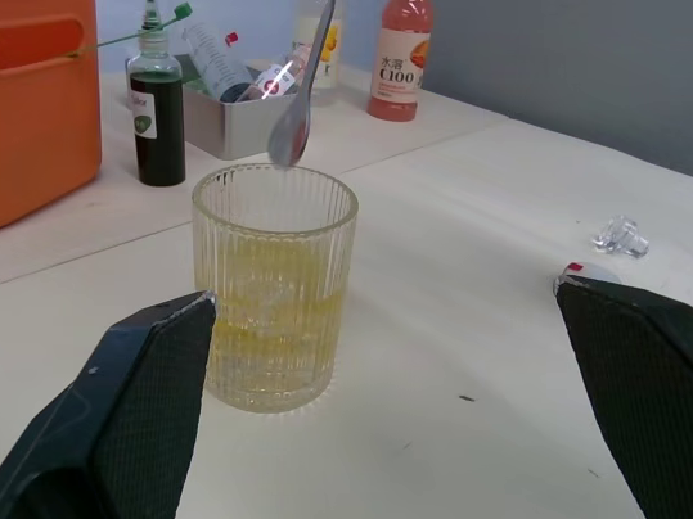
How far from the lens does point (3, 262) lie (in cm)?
30.2

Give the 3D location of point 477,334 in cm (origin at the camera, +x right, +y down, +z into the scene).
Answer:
(7.6, 4.4, 29.7)

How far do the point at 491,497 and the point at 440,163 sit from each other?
14.83 inches

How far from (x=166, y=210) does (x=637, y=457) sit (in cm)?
35.9

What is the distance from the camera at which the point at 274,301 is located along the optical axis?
201mm

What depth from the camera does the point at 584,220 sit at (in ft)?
1.474

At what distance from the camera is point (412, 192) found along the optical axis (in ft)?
1.501

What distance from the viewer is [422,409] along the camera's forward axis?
0.245m

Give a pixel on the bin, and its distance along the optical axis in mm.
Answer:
(8, 80), 284 mm

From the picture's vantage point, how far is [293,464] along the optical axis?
0.690 ft

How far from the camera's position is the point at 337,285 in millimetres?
219

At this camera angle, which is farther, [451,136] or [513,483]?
[451,136]

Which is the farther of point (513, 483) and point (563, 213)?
point (563, 213)

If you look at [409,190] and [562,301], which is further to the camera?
[409,190]

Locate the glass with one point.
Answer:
(275,287)

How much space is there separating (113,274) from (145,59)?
0.160 metres

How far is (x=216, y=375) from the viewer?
230mm

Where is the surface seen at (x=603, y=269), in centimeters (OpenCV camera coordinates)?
(19.0, 0.7, 37.5)
